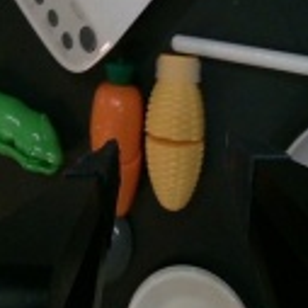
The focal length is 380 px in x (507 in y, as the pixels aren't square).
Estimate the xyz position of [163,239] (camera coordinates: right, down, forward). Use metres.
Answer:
(0.007, 0.049, 0.301)

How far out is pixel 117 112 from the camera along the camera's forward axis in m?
0.258

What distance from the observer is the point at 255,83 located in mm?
259

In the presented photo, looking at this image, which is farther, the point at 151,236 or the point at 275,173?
the point at 151,236

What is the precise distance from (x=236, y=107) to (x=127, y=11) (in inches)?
3.59

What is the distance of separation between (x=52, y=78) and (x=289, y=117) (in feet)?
0.585

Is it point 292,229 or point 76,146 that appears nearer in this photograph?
point 292,229

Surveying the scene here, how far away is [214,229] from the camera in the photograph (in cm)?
28.9

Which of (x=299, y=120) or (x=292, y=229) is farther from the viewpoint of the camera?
(x=299, y=120)

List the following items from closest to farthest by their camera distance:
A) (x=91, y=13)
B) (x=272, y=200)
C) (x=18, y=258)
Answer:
(x=18, y=258) < (x=272, y=200) < (x=91, y=13)

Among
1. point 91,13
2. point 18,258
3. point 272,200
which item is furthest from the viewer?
point 91,13

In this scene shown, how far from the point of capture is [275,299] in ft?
0.365

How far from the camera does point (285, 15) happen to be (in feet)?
0.802

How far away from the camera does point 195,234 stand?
0.964 ft

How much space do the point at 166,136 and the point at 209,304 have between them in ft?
0.366

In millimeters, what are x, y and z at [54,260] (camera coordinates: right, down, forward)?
(-20, 16, 77)

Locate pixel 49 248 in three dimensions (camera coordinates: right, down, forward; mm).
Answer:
(-22, 15, 81)

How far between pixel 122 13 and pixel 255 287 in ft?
0.591

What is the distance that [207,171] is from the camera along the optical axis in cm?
28.1

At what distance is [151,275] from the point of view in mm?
312

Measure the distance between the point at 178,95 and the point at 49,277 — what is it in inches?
7.34

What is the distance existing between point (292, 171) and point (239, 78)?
0.523 feet

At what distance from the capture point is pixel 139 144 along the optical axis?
27.4 centimetres
